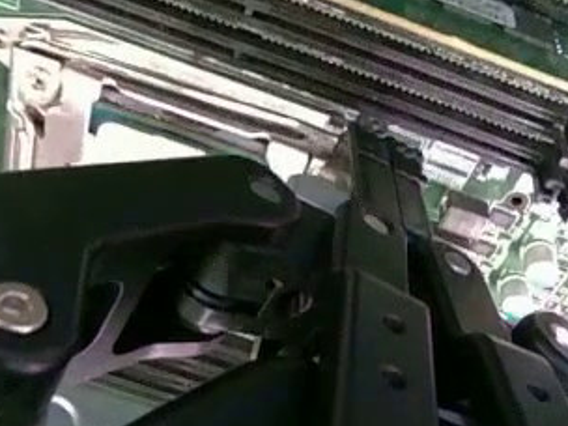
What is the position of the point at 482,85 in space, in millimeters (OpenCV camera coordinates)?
(41, -27, 153)

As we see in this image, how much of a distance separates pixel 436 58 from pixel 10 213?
99mm

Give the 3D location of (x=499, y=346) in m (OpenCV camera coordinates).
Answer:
(0.028, 0.018, 0.096)

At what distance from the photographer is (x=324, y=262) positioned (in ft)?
0.37

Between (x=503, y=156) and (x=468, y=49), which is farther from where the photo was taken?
(x=503, y=156)

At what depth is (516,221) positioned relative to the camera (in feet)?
0.58

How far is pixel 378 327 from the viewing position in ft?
0.29

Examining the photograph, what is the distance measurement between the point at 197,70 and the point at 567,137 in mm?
81

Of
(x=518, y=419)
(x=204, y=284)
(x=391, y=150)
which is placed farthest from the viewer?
(x=391, y=150)

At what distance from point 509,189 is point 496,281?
29 mm

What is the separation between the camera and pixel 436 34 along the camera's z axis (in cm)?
11.8

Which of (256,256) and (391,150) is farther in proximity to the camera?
(391,150)

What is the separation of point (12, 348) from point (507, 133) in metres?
0.12

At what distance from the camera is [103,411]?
24.0 cm

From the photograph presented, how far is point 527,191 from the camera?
0.17 metres

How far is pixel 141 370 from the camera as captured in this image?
23.2 cm

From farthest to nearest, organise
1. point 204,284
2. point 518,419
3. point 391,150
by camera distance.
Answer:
1. point 391,150
2. point 204,284
3. point 518,419

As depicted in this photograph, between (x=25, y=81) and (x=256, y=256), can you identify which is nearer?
(x=256, y=256)

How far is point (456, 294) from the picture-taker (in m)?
0.11

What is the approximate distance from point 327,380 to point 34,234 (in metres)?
0.04

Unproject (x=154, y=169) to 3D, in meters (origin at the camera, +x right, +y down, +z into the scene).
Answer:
(-0.018, -0.006, 0.103)

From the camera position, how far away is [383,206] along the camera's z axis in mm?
125

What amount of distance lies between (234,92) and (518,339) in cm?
8.5
